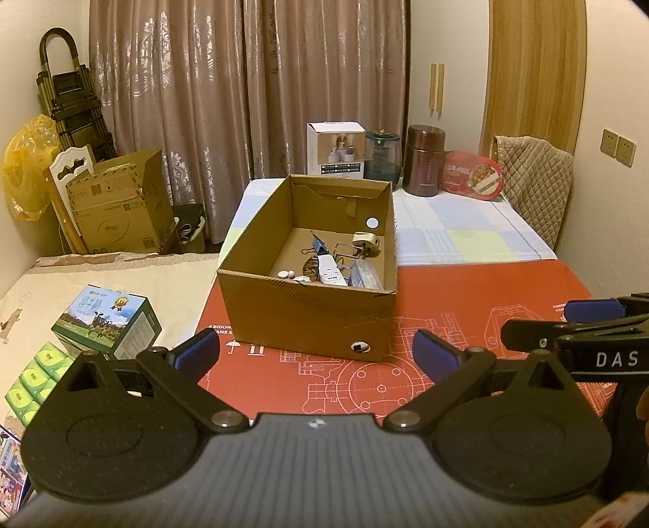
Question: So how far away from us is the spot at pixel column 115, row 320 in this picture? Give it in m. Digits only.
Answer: 0.629

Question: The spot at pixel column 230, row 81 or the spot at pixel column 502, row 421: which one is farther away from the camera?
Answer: spot at pixel column 230, row 81

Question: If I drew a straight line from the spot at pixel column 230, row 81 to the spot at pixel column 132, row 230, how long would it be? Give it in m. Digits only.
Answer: 0.960

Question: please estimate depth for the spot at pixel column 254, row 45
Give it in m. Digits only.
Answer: 1.247

